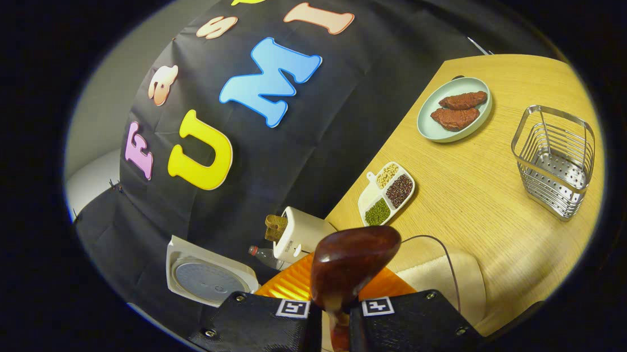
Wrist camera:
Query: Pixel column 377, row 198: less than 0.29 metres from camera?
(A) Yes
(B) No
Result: B
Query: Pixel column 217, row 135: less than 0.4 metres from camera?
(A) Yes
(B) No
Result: B
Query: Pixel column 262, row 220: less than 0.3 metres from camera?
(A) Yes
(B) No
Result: B
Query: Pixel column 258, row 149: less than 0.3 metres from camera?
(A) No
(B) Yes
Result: A
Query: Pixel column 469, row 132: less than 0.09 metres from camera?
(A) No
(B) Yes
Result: A
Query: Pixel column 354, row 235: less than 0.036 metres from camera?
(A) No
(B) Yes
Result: A
